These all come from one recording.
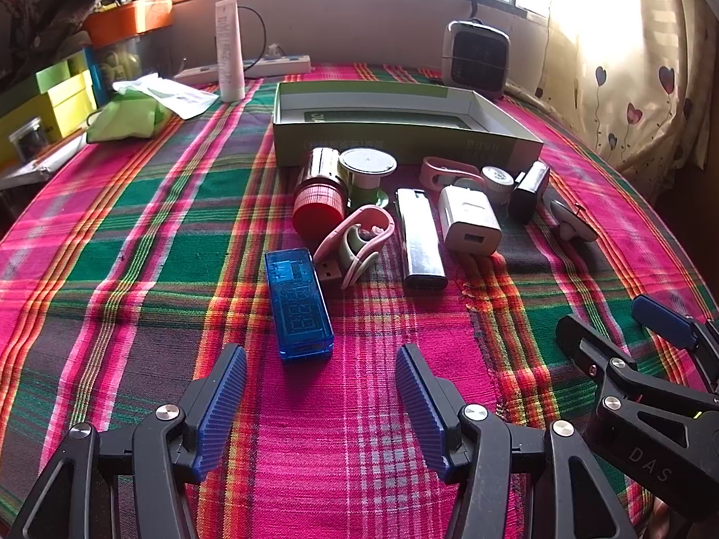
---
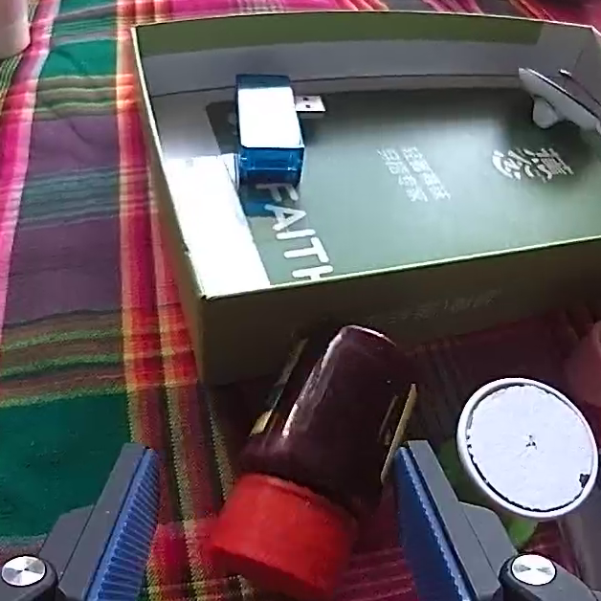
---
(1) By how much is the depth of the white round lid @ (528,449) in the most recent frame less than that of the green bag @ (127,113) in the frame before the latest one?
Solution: 158 millimeters
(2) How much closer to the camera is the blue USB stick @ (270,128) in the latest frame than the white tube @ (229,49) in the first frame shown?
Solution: 116 millimeters
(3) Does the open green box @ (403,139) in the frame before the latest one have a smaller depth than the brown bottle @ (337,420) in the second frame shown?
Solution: no
